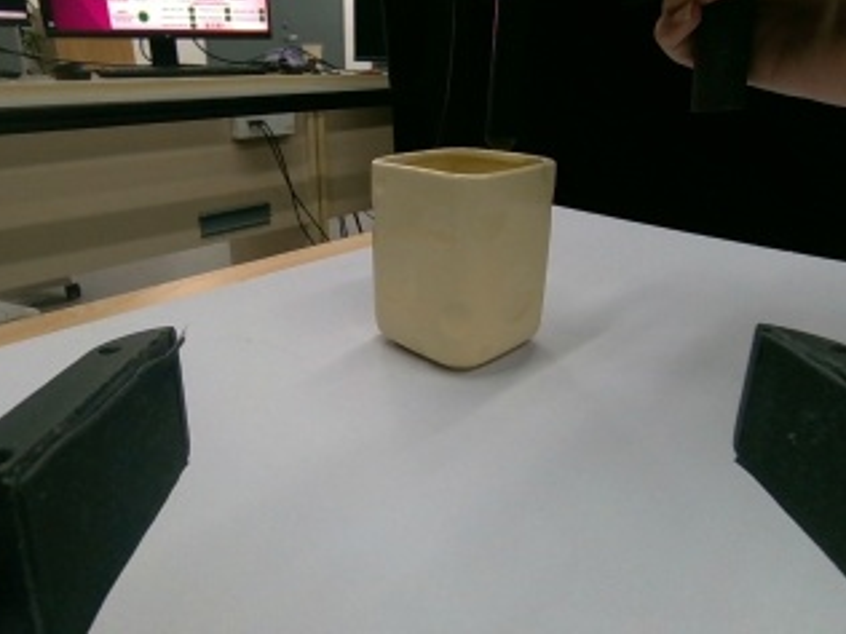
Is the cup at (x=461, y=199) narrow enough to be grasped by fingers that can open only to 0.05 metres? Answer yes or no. no
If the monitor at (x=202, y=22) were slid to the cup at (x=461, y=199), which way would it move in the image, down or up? down
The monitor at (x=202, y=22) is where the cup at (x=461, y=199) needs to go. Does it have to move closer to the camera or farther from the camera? farther
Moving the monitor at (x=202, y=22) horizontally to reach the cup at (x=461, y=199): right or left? right
